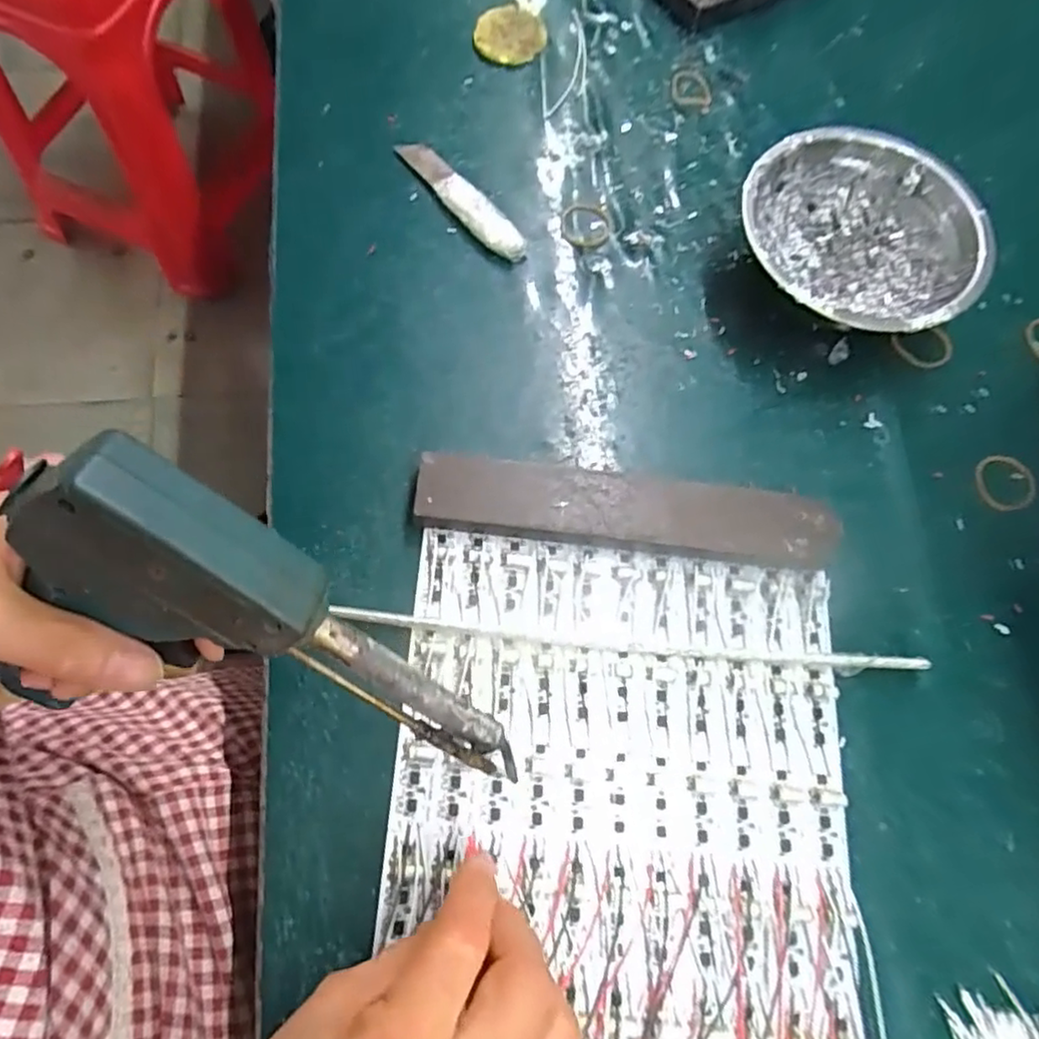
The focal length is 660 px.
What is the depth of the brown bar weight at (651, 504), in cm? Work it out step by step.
Edges: (414, 486), (840, 538)
Physical span across the line of sight ~ 20.8 cm
Apparent span = sqrt((840 - 414)**2 + (538 - 486)**2) = 429 px
Distance = focal length * physical span / apparent span = 660 * 20.8 / 429 = 32.0 cm
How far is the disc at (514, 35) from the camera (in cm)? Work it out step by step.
Edges: (472, 35), (547, 35)
Physical span across the line of sight ~ 4.8 cm
Apparent span = 547 - 472 = 75 px
Distance = focal length * physical span / apparent span = 660 * 4.8 / 75 = 42.2 cm
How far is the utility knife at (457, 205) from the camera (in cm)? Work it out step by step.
Edges: (405, 144), (521, 261)
Physical span across the line of sight ~ 9.5 cm
Apparent span = sqrt((521 - 405)**2 + (261 - 144)**2) = 165 px
Distance = focal length * physical span / apparent span = 660 * 9.5 / 165 = 38.0 cm
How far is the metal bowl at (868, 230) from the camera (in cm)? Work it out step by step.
Edges: (743, 230), (993, 230)
Physical span across the line of sight ~ 13.6 cm
Apparent span = 993 - 743 = 250 px
Distance = focal length * physical span / apparent span = 660 * 13.6 / 250 = 35.9 cm
